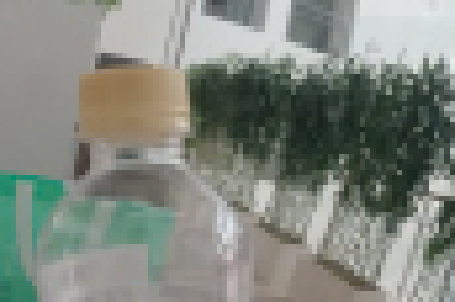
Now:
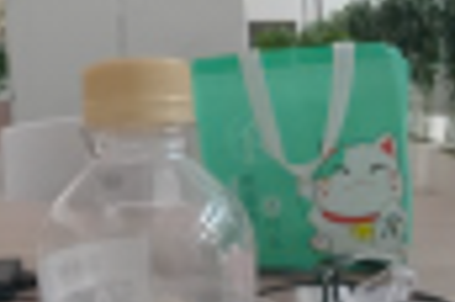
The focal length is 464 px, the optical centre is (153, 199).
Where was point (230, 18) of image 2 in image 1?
[79, 60]
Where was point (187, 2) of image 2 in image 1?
[44, 36]
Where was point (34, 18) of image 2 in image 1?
out of view
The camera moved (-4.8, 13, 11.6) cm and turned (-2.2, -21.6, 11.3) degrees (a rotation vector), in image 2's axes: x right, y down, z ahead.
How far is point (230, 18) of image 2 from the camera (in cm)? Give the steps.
Same point in image 1: (79, 60)
Lens distortion: too large to triangulate
Depth by eye ≈ 265.4 cm
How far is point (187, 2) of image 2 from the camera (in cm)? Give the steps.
Same point in image 1: (44, 36)
Lens distortion: too large to triangulate
Depth by eye ≈ 266.2 cm
